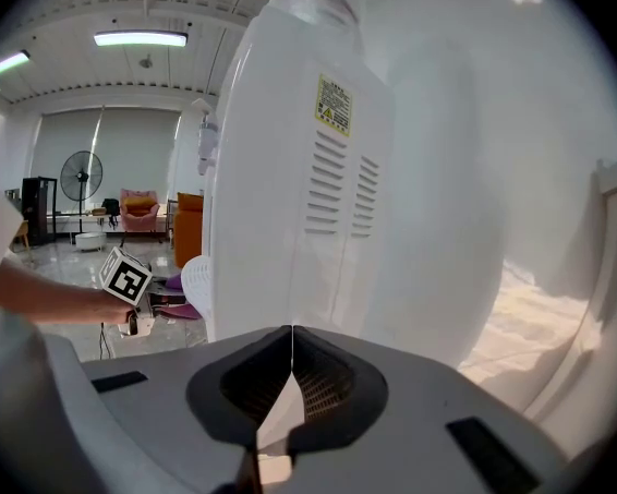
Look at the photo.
the surface at x=188, y=156 z distance from camera - 233.3 centimeters
the surface at x=398, y=272/the surface at x=157, y=204 closer to camera - The surface at x=398, y=272
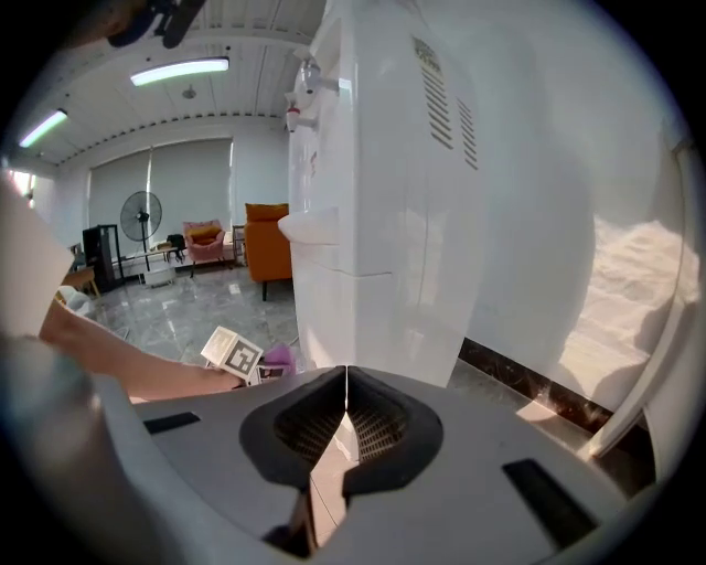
the surface at x=406, y=319 z distance from camera - 18.1 centimeters
the surface at x=356, y=153/the surface at x=306, y=181 closer to camera - The surface at x=356, y=153
